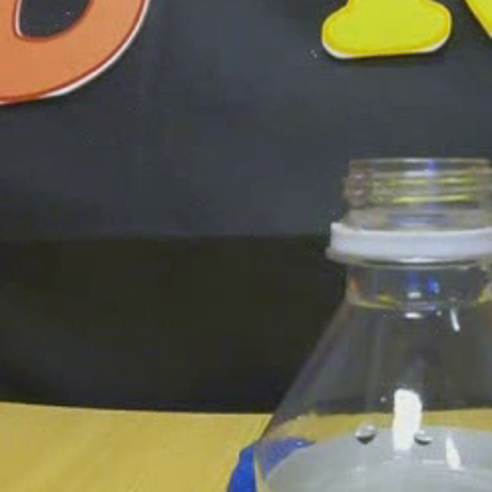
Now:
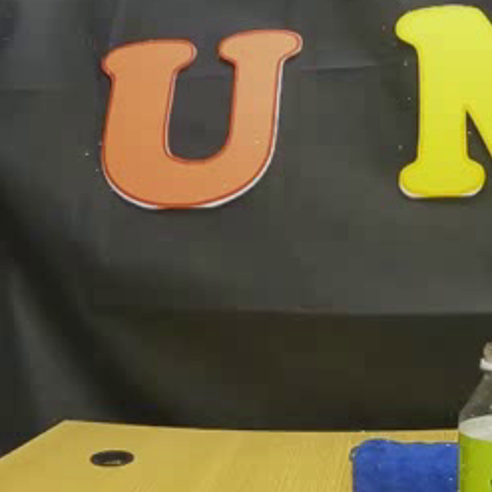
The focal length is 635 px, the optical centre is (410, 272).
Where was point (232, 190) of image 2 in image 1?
[89, 68]
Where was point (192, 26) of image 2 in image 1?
out of view
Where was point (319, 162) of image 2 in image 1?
[210, 23]
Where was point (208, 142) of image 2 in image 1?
[66, 12]
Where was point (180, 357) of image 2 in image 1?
[34, 309]
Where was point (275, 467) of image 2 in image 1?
[136, 464]
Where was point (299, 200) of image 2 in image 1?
[179, 76]
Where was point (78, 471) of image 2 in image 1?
out of view
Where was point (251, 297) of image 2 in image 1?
[115, 220]
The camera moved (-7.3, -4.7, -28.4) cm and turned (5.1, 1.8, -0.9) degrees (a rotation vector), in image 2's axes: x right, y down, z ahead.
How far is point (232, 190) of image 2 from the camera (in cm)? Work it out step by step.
Same point in image 1: (89, 68)
Lens distortion: too large to triangulate
Depth ≈ 79.7 cm
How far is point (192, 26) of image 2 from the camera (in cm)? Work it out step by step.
Same point in image 1: out of view, so can't triangulate
Depth ≈ 80.4 cm
